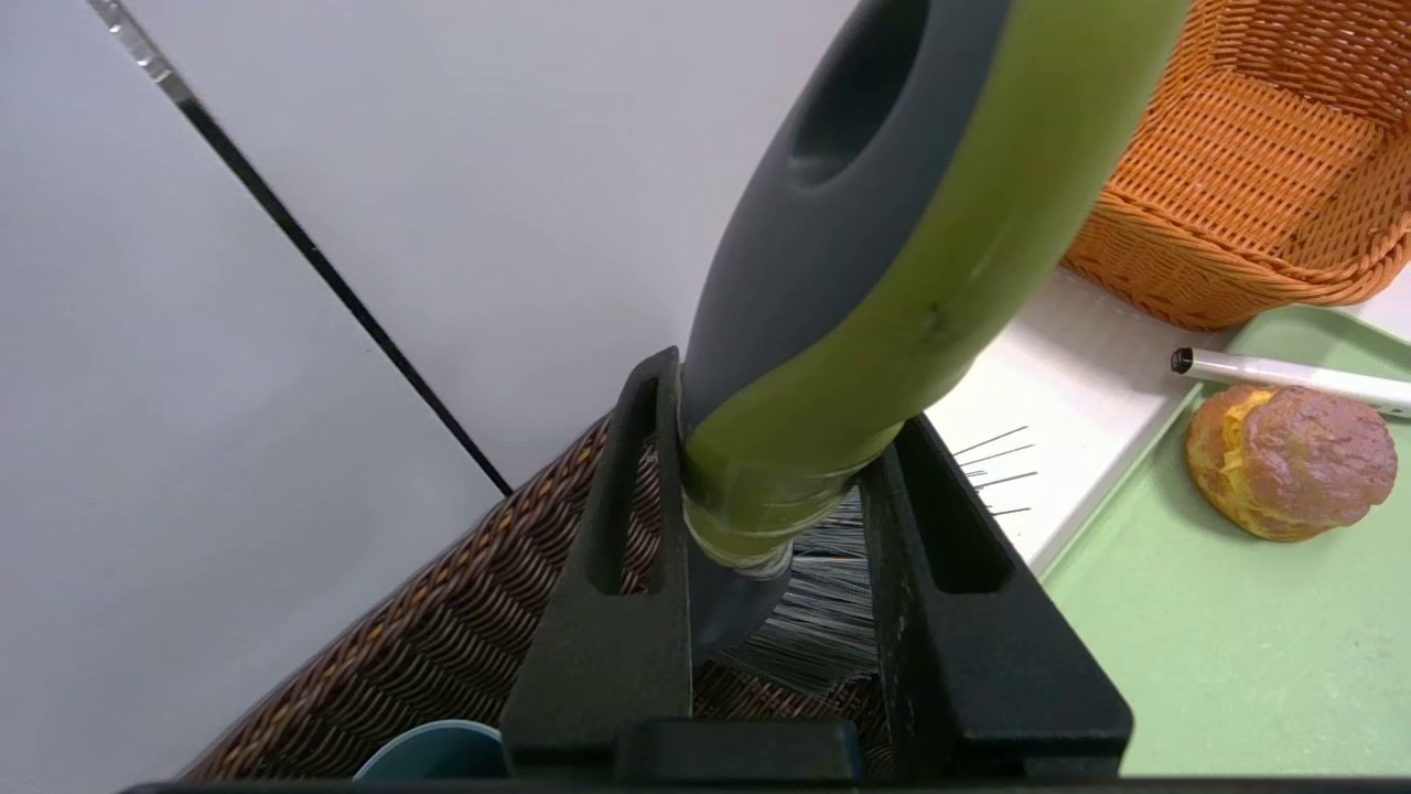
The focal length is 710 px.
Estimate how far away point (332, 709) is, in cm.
26.1
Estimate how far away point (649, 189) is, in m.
0.245
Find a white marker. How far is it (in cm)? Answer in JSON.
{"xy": [1207, 365], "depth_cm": 37.2}
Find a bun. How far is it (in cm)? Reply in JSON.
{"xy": [1291, 453], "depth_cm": 31.5}
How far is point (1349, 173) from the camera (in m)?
0.455
